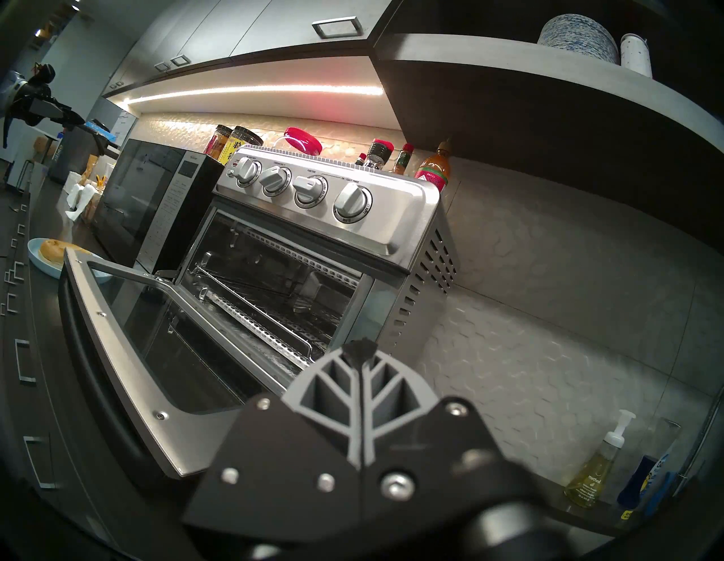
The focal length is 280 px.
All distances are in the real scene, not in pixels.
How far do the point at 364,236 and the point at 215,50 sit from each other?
0.868 metres

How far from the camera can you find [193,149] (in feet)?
4.140

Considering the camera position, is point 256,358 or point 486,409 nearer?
point 256,358

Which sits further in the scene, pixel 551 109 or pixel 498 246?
pixel 498 246

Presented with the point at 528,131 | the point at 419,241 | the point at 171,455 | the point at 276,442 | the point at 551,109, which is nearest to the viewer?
the point at 276,442

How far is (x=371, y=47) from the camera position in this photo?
462 millimetres

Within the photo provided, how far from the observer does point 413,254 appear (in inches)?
11.86

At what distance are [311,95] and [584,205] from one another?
2.600 ft

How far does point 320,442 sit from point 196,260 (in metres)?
0.503

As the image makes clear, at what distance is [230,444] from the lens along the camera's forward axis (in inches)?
2.44

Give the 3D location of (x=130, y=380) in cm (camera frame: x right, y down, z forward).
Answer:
(-16.6, 7.8, 17.3)

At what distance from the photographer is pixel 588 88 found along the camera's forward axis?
0.321 meters

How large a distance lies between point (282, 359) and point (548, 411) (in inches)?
21.15

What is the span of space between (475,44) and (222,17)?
904 millimetres

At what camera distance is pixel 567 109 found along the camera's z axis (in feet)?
1.256

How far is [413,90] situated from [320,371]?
0.610m

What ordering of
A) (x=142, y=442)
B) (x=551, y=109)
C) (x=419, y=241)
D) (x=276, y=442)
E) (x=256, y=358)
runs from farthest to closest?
(x=551, y=109), (x=256, y=358), (x=419, y=241), (x=142, y=442), (x=276, y=442)

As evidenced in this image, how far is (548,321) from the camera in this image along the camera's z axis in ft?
1.775

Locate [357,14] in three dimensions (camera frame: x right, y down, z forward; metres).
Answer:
(-0.001, -0.517, 0.472)

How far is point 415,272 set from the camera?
0.322 m

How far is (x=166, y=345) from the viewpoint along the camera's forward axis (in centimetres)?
25.9

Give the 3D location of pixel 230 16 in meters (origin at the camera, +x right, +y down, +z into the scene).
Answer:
(-0.423, -0.853, 0.738)

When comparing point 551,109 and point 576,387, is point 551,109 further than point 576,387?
No
